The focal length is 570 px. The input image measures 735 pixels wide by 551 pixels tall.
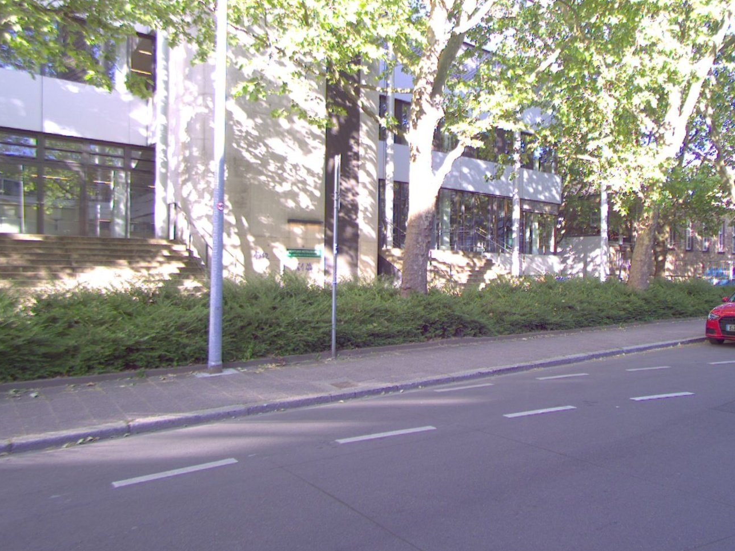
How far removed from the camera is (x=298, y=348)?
364 inches

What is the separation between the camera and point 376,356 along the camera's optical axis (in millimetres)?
9527

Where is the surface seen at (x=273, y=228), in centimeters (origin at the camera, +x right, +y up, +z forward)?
(-284, 139, 1768)

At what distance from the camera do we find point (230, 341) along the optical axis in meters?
8.84

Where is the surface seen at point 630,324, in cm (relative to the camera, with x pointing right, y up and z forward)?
(709, -127, 1480)

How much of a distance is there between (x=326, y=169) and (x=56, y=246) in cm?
800

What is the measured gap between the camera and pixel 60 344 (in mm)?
7540

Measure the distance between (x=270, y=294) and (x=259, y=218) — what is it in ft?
28.1

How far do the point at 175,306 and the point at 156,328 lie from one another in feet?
3.38

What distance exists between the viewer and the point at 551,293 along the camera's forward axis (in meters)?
14.6

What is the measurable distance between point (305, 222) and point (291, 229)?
0.53 m

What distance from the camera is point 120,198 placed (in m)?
20.7

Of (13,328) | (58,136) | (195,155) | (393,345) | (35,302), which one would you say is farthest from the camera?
(58,136)

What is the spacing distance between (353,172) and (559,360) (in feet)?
37.1

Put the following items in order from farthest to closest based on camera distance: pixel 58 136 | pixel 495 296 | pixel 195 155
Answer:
pixel 58 136
pixel 195 155
pixel 495 296

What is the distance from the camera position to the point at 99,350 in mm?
7610

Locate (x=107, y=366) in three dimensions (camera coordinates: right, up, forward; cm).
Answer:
(-337, -114, 771)

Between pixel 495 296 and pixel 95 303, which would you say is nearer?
pixel 95 303

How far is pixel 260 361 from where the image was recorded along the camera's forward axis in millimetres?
8785

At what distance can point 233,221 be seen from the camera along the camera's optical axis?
16983mm

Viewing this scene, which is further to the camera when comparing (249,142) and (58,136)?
(58,136)

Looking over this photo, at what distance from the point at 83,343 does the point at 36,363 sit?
0.58 metres

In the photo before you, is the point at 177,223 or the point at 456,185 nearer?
the point at 177,223
